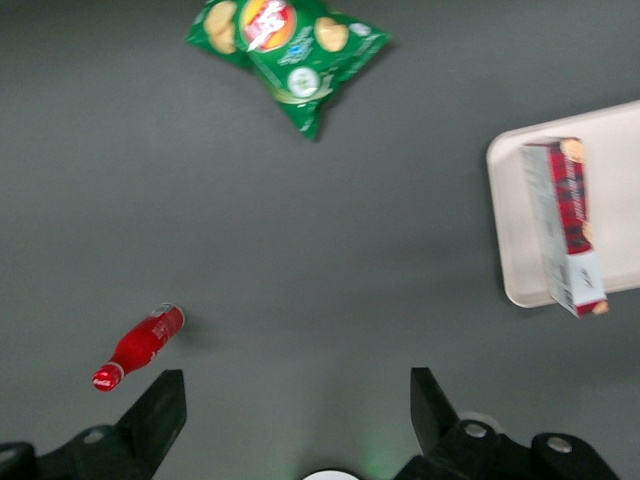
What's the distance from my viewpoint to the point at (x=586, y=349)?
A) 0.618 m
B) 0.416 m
A

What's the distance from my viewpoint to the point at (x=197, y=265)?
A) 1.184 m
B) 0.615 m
B

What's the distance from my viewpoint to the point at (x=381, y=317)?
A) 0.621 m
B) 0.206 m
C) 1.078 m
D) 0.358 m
A

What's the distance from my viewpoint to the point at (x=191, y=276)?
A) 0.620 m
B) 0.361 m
A

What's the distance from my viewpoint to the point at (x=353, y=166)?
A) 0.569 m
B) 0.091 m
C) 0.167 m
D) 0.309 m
A

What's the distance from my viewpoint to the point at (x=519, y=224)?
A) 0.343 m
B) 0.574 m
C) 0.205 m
B

